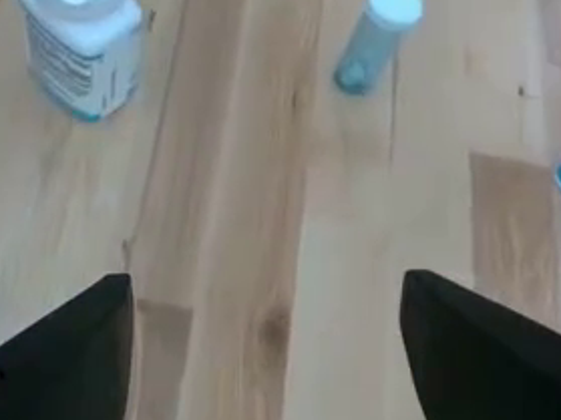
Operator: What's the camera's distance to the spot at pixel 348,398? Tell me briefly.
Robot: In this image, the depth of the spot at pixel 348,398 is roughly 28.6 centimetres.
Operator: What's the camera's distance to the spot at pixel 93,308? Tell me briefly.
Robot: In this image, the depth of the spot at pixel 93,308 is roughly 8.8 centimetres.
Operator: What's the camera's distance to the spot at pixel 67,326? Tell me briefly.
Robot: In this image, the depth of the spot at pixel 67,326 is roughly 8.1 centimetres.
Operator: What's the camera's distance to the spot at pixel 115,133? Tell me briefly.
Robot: In this image, the depth of the spot at pixel 115,133 is roughly 31.2 centimetres.
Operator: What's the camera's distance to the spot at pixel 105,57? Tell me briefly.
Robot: In this image, the depth of the spot at pixel 105,57 is roughly 27.0 centimetres.
